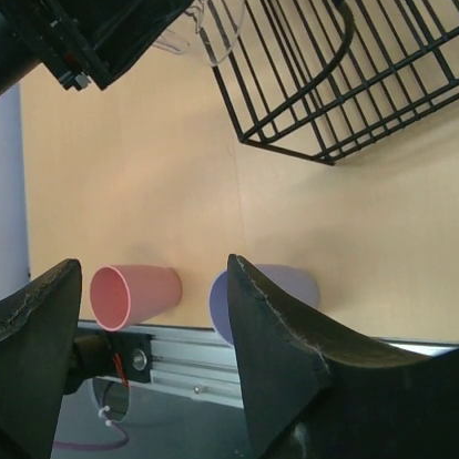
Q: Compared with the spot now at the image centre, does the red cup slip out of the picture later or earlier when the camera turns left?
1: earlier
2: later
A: 2
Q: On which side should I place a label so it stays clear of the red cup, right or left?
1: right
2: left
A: 1
